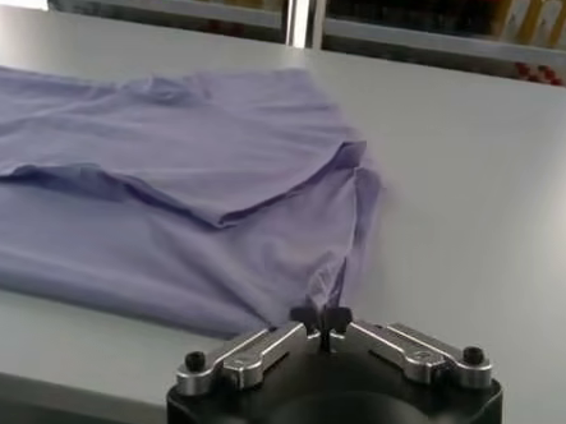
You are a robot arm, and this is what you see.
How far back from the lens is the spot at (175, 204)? 31.2 cm
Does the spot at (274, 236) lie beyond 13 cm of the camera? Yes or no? yes
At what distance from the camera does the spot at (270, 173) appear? 35.8 cm
